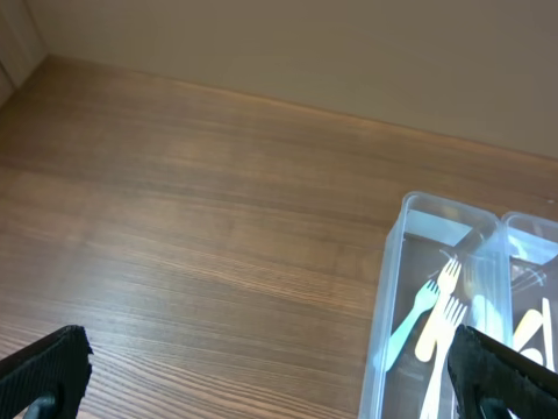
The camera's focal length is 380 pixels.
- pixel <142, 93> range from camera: 71.0 cm
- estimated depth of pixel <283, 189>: 62.0 cm
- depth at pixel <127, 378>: 45.2 cm
